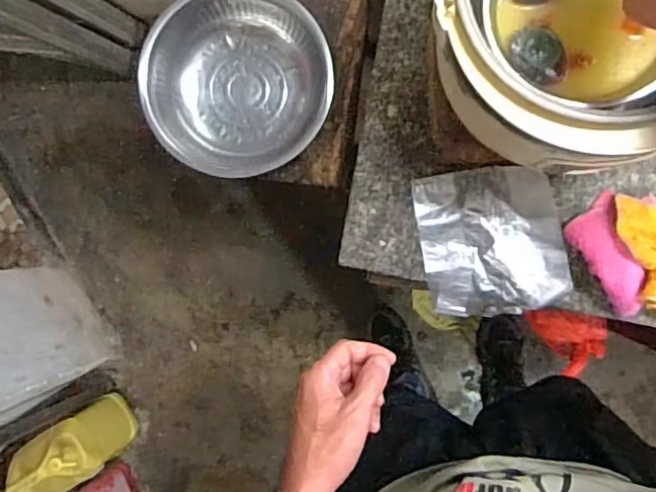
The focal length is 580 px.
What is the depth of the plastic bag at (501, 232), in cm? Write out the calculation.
Endpoints: (483, 167), (508, 313)
Physical size ~ 16.2 cm
Size in the image = sqrt((508 - 483)**2 + (313 - 167)**2) = 148 px
Distance from the camera = focal length * physical size / size in the image = 580 * 16.2 / 148 = 63.5 cm
